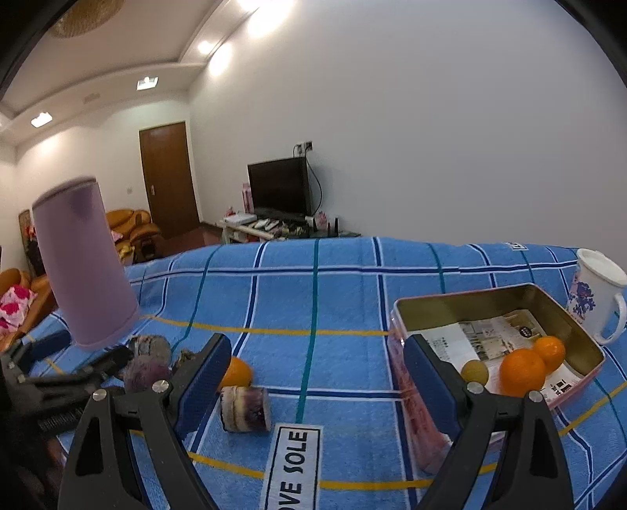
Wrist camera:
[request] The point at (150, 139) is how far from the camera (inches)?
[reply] The camera is 115.0 in from the point at (150, 139).
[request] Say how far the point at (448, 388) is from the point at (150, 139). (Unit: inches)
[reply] Best guess: 183.0 in.
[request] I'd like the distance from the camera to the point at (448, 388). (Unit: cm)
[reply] Close to 6.9 cm.
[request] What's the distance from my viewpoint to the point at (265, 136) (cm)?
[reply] Roughly 193.7 cm.
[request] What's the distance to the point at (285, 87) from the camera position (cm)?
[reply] I'd say 153.7 cm.
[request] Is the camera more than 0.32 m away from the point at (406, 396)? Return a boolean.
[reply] false
